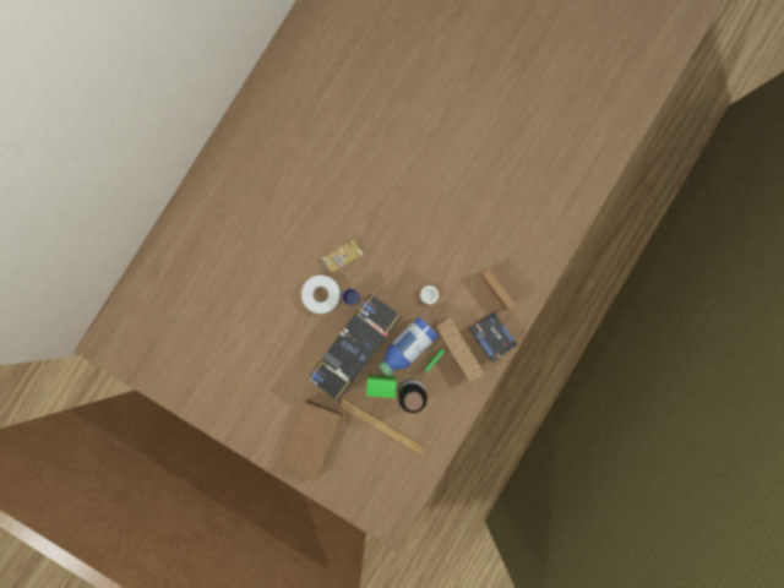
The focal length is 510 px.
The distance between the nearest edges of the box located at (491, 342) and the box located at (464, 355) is 0.8 in.
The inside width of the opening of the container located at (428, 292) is 1.0 in.
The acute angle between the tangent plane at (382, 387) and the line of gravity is 89 deg.
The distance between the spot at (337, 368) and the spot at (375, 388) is 3.0 in.
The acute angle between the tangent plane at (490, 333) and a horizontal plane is 0 deg.
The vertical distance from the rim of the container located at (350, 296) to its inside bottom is 1.8 in.
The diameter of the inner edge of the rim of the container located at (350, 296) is 1.1 in.
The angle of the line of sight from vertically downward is 3 deg.
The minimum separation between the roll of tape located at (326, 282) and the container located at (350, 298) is 0.4 in.
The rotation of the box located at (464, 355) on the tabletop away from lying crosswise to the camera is 59 deg.
